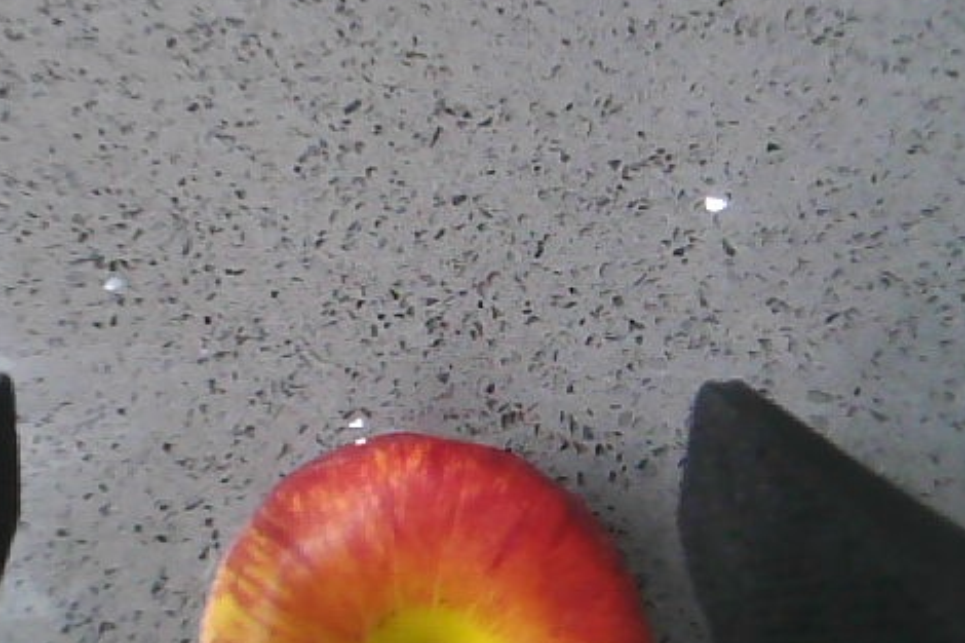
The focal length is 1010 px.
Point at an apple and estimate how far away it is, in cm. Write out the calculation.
Location: (413, 580)
Edge pixels: (216, 578), (629, 578)
Apparent span = 629 - 216 = 413 px
True span ≈ 6.2 cm
Depth = focal length * true span / apparent span = 1010 * 6.2 / 413 = 15.2 cm
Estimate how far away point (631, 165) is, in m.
0.23
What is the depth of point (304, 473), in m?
0.16
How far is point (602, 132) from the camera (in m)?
0.23
